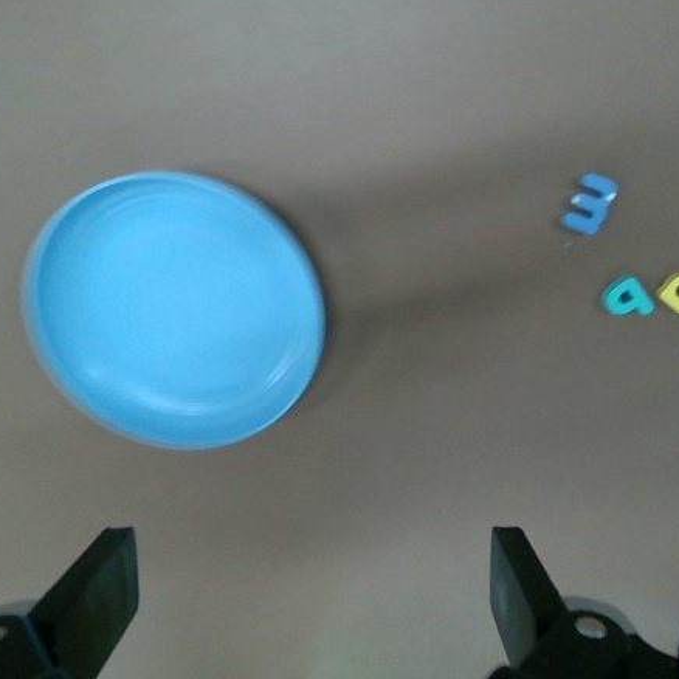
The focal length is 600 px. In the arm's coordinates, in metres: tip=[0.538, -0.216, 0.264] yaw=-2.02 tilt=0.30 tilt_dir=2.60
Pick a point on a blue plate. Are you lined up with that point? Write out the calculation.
Blue plate: pixel (174, 306)
Where the gripper would land: (347, 257)
Error right in the image ≈ -0.122 m
Error up in the image ≈ -0.031 m
Image right, in the arm's axes = (cos(yaw), sin(yaw)) = (cos(-2.02), sin(-2.02)) = (-0.434, -0.901)
Image up, in the arm's axes = (-sin(yaw), cos(yaw)) = (0.901, -0.434)
Move = error right * image right + error up * image up = -0.122 * (-0.434, -0.901) + (-0.031) * (0.901, -0.434) = (0.025, 0.123) m
Target = tip + move = (0.538, -0.216) + (0.025, 0.123) = (0.563, -0.093) m
Length of the move = sqrt(0.025^2 + 0.123^2) = 0.126 m
Lined up (within 0.02 m)? 0.126 >= 0.02, so no
